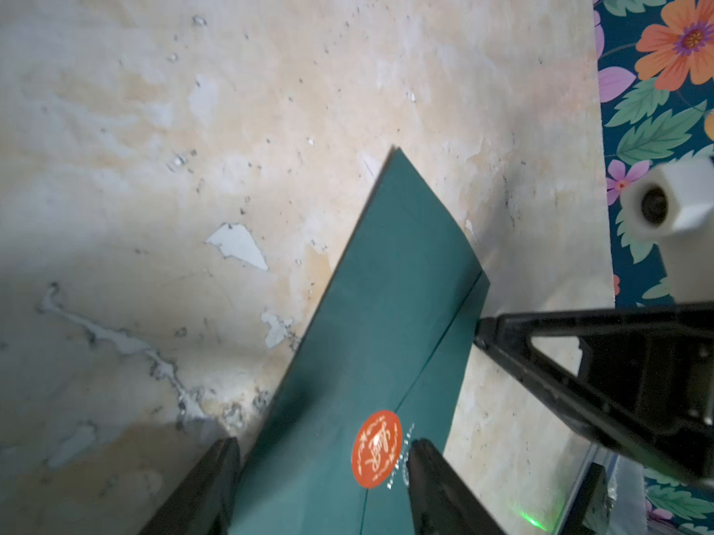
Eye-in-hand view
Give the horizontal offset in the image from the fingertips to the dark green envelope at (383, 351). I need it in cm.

2.4 centimeters right

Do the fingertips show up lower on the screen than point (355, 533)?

no

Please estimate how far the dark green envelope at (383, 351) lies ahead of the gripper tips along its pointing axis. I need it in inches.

1.7 inches

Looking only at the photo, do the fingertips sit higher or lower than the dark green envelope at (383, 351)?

lower

